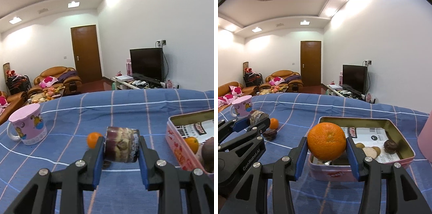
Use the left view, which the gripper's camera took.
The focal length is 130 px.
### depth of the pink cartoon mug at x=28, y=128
26.3 cm

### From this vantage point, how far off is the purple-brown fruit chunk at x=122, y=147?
9.8 cm

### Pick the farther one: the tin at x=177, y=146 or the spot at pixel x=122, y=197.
the tin at x=177, y=146

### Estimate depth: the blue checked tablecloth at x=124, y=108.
31.5 cm

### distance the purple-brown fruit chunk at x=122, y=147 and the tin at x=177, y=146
13.6 cm

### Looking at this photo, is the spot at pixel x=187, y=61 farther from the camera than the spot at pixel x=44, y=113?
yes

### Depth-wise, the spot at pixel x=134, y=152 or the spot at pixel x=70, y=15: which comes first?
the spot at pixel x=134, y=152

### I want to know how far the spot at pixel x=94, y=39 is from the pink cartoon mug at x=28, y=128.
438.5 cm

